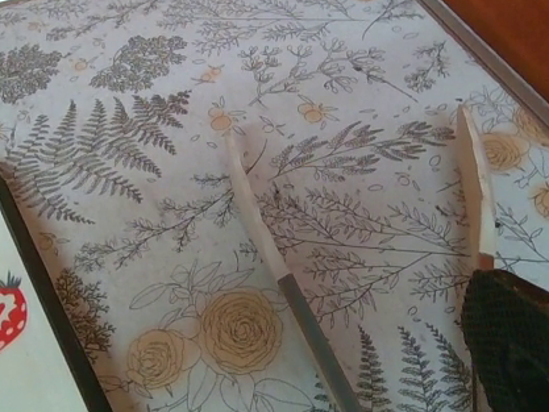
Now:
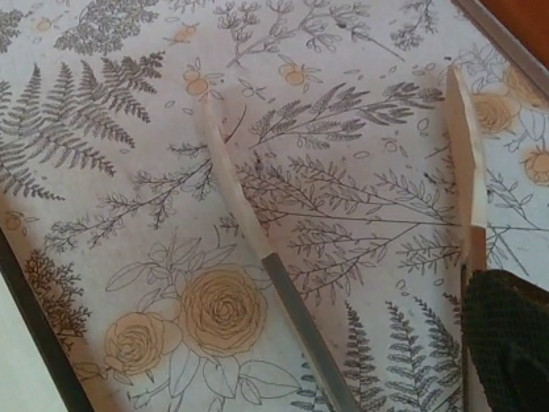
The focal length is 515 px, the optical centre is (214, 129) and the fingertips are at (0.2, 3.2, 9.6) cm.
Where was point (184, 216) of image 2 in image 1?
[205, 241]
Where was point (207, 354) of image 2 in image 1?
[224, 371]
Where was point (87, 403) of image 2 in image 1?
out of view
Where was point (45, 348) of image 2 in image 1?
[72, 360]
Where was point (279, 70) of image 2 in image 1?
[298, 109]
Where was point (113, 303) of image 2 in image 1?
[137, 320]
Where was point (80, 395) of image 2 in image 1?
[104, 406]
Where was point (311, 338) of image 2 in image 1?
[325, 359]
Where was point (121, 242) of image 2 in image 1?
[146, 264]
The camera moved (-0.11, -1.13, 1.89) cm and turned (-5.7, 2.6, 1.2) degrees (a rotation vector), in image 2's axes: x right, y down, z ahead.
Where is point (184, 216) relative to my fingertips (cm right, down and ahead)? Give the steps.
Same point in image 1: (205, 241)
Lens distortion: small
Corrected for the turn = (205, 241) rotated by (5.7, -2.6, -1.2) degrees = (184, 189)
Disparity in y = 189 - 216 = -27 px
Pixels from centre = 189 - 129 = 60 px
Depth = (focal length · move down - pixels from centre · move ahead) / disparity = (515 · (-1.13) - 60 · 1.89) / (-27) = (-581.95 - 113.4) / (-27) = -695.35 / (-27) = 25.8 cm
Right of the camera = (x - centre x) · depth / focal length = (184 - 214) · 25.8 / 515 = -1.5 cm
Down from the camera = (y - centre y) · depth / focal length = (216 - 129) · 25.8 / 515 = 4.4 cm
Offset = (right, down, depth) - fingertips = (-1.5, 4.4, 25.8) - (0.2, 3.2, 9.6) = (-1.7, 1.2, 16.2) cm
Would closing now pinch that exact spot? no
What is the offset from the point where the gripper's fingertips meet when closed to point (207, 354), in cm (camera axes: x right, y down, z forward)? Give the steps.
Same point in image 1: (224, 371)
Lens distortion: small
Corrected for the turn = (224, 371) rotated by (5.7, -2.6, -1.2) degrees = (205, 311)
Disparity in y = 311 - 354 = -43 px
Pixels from centre = 311 - 129 = 182 px
Depth = (focal length · move down - pixels from centre · move ahead) / disparity = (515 · (-1.13) - 182 · 1.89) / (-43) = (-581.95 - 343.98) / (-43) = -925.93 / (-43) = 21.5 cm
Right of the camera = (x - centre x) · depth / focal length = (207 - 214) · 21.5 / 515 = -0.3 cm
Down from the camera = (y - centre y) · depth / focal length = (354 - 129) · 21.5 / 515 = 9.4 cm
Offset = (right, down, depth) - fingertips = (-0.3, 9.4, 21.5) - (0.2, 3.2, 9.6) = (-0.5, 6.2, 11.9) cm
Would closing now pinch that exact spot? no
